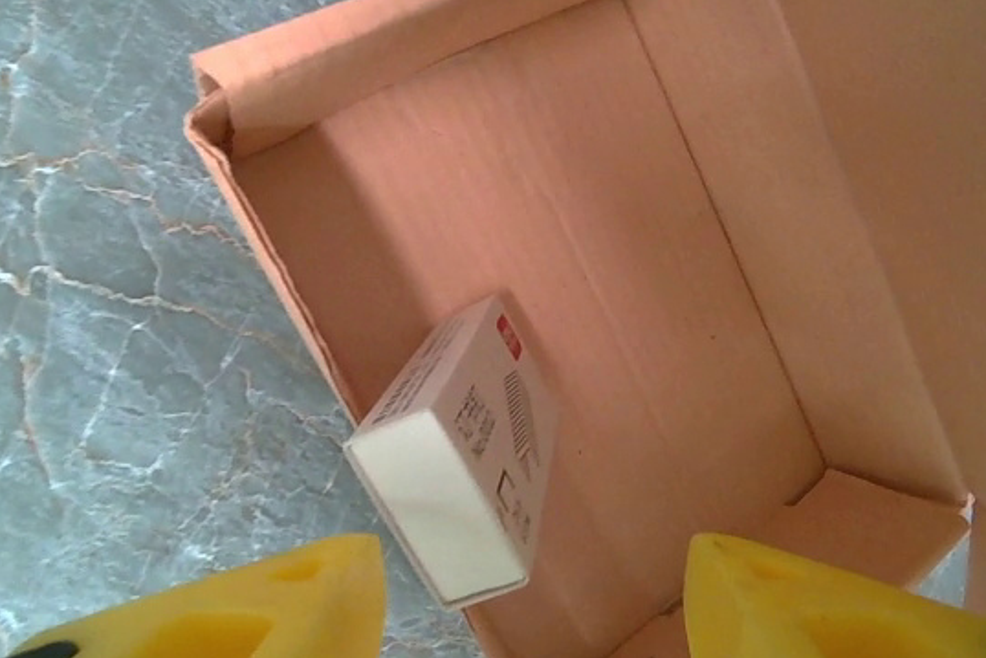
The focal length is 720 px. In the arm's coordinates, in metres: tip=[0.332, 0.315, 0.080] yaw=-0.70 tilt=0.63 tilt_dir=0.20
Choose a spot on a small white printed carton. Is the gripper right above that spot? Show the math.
Small white printed carton: at (462, 459)
Going straight down, the gripper lands at: (507, 543)
Gap right in the picture ~ -0.007 m
Gap up in the picture ~ 0.012 m
Picture right, in the arm's axes = (cos(yaw), sin(yaw)) = (cos(-0.70), sin(-0.70)) = (0.765, -0.644)
Picture up, in the arm's axes = (-sin(yaw), cos(yaw)) = (0.644, 0.765)
Move = gap right * picture right + gap up * picture up = -0.007 * (0.765, -0.644) + 0.012 * (0.644, 0.765) = (0.002, 0.014) m
New position = tip + move = (0.332, 0.315) + (0.002, 0.014) = (0.334, 0.329) m
Length of the move = sqrt(0.002**2 + 0.014**2) = 0.014 m
Lined up (within 0.02 m)? 0.014 < 0.02, so yes
